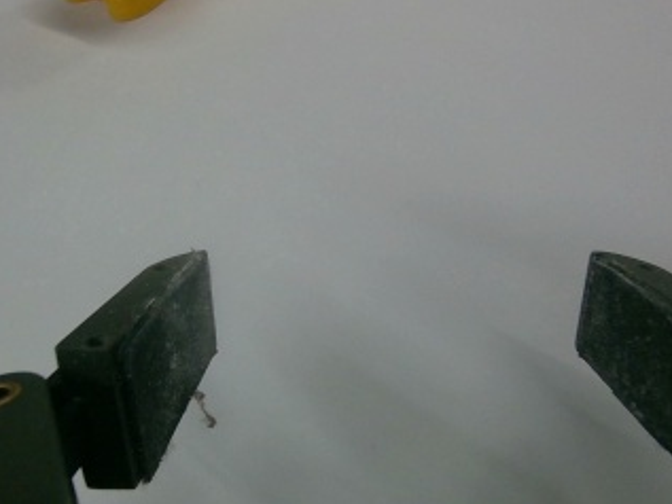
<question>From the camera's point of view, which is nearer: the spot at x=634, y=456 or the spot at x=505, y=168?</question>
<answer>The spot at x=634, y=456.</answer>
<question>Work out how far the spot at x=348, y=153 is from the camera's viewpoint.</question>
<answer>17.5 centimetres.</answer>
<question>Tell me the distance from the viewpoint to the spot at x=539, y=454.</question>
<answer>10.2 centimetres.</answer>
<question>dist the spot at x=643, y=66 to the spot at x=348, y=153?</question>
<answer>12.0 centimetres.</answer>
